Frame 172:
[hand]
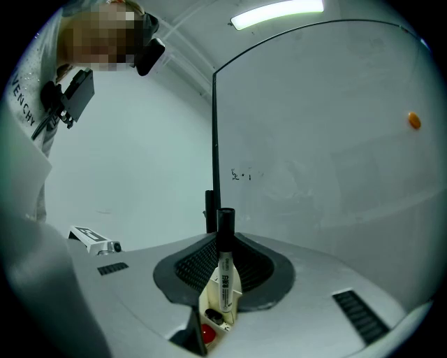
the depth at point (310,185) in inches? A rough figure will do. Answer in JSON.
{"value_in": 5}
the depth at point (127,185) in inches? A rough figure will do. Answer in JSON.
{"value_in": 32}
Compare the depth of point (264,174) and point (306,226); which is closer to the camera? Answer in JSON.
{"value": "point (306,226)"}
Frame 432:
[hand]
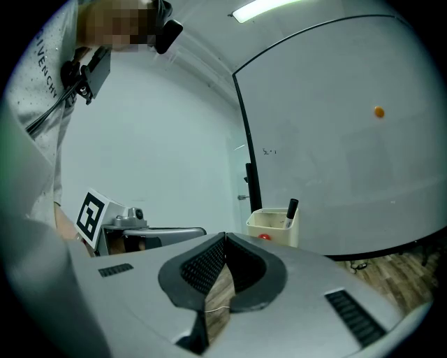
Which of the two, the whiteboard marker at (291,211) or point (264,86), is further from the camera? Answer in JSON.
{"value": "point (264,86)"}
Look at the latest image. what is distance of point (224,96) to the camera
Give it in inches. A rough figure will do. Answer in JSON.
{"value_in": 91}
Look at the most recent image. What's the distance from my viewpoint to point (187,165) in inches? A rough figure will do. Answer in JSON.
{"value_in": 52}
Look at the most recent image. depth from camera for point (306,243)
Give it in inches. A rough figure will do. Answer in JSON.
{"value_in": 9}
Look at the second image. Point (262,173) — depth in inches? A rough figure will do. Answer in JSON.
{"value_in": 14}
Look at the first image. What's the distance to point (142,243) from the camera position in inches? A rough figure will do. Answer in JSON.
{"value_in": 30}
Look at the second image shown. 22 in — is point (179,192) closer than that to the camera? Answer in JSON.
{"value": false}
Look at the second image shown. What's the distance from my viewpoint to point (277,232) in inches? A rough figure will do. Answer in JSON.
{"value_in": 8}
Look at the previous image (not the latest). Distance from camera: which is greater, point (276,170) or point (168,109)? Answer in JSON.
{"value": "point (168,109)"}
